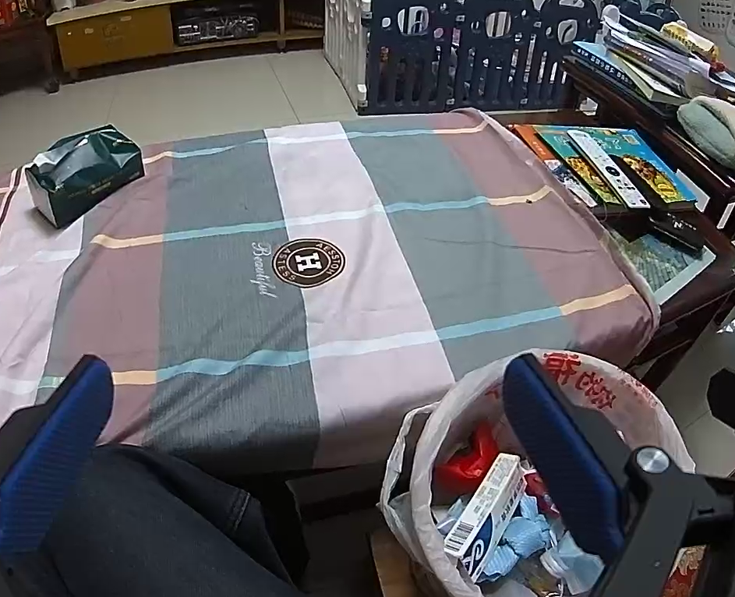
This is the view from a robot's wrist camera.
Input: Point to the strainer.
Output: Not in frame.
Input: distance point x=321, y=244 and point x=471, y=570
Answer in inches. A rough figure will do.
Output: Approx. 15 inches.
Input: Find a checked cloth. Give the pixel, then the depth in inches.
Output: x=295, y=263, 21 inches
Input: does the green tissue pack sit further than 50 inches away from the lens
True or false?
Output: False.
